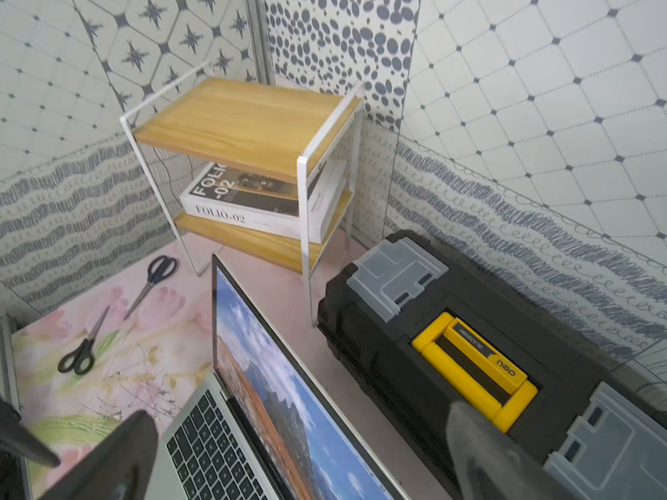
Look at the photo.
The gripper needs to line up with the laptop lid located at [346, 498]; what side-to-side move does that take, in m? right by 0.04
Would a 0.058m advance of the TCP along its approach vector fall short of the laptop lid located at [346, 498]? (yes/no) yes
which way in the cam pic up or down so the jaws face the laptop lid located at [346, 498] down
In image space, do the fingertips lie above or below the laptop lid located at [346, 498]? above
